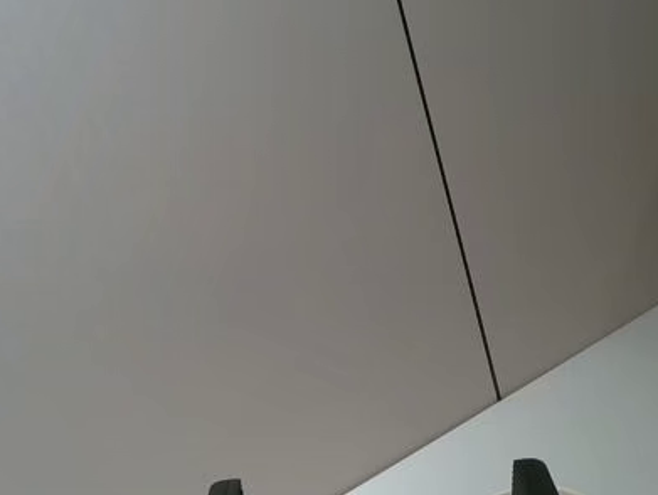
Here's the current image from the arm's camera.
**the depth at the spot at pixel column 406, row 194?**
0.588 m.

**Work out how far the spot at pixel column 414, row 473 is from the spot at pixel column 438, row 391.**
0.083 m.

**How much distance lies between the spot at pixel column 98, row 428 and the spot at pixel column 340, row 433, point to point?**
0.206 m.

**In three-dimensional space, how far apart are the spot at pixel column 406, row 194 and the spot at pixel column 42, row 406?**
0.336 m.

